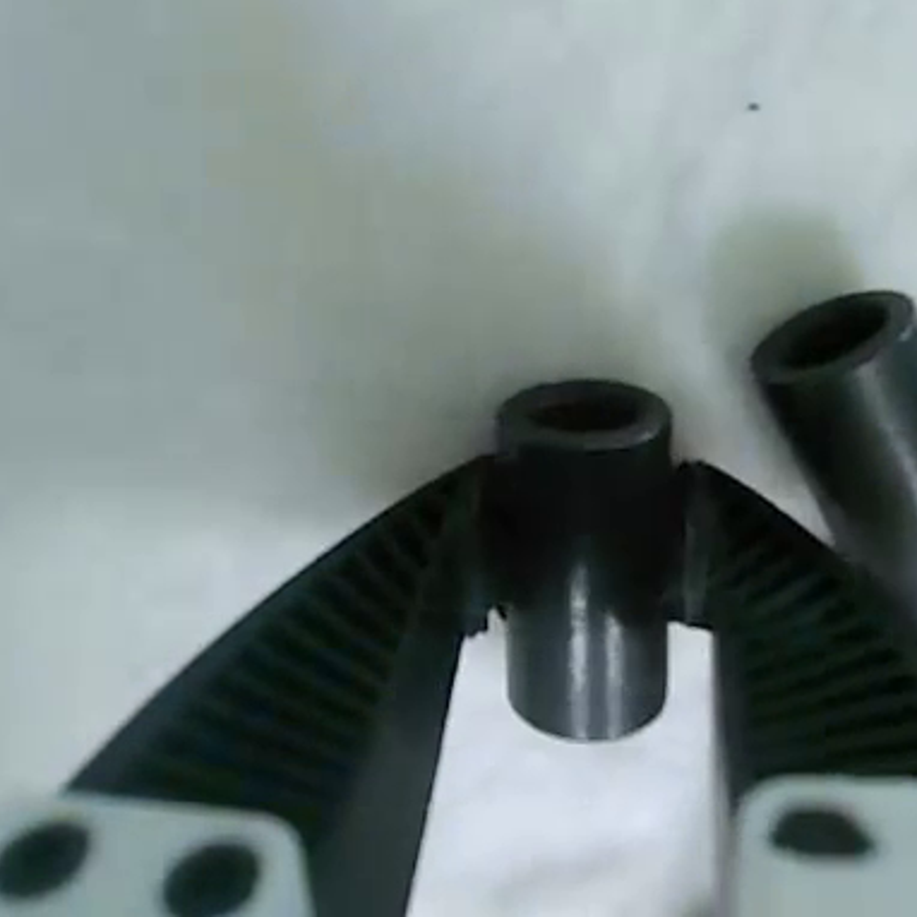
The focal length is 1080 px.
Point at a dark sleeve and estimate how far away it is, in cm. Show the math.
Position in the image: (584, 630)
Edge pixels: (594, 380), (594, 740)
Apparent size = 740 − 380 = 360 px
Actual size ≈ 4.0 cm
Depth = focal length × actual size ÷ apparent size = 1080 × 4.0 ÷ 360 = 12.0 cm
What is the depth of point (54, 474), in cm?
12.1
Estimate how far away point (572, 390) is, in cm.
12.4
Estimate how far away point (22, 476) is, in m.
0.120
